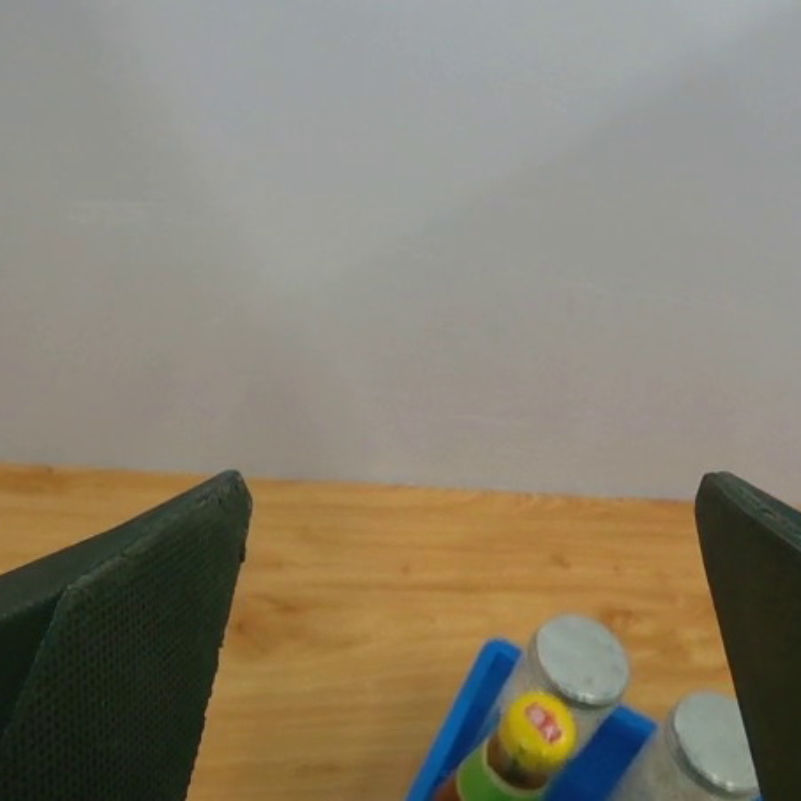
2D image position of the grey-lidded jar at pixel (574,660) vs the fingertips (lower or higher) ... lower
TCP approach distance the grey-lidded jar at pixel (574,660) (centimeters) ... 7.2
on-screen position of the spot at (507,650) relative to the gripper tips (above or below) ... below
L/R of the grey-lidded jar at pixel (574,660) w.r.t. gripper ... right
